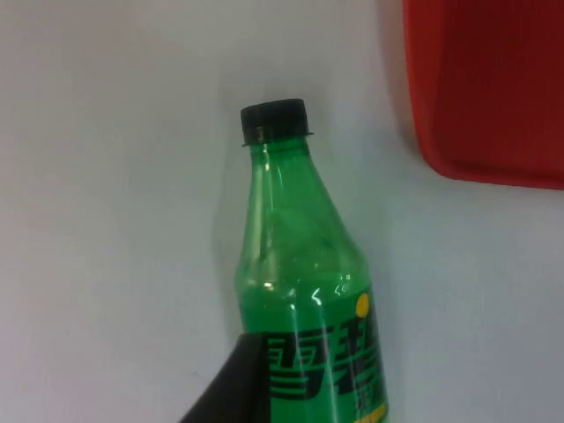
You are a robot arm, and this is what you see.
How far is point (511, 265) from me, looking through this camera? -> 0.303 metres
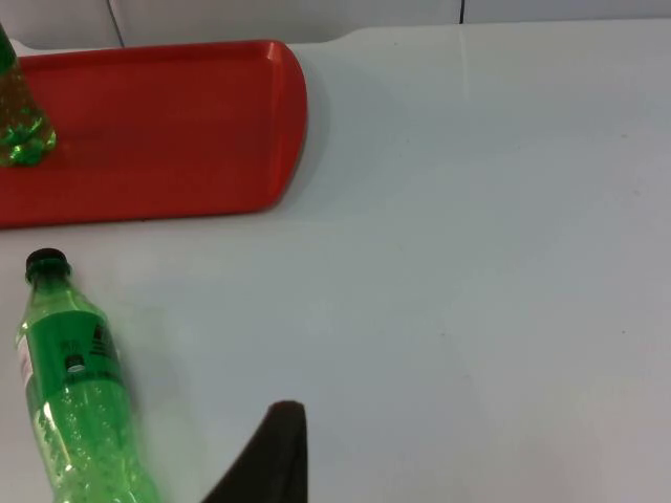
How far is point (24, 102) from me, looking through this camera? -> 0.579 metres
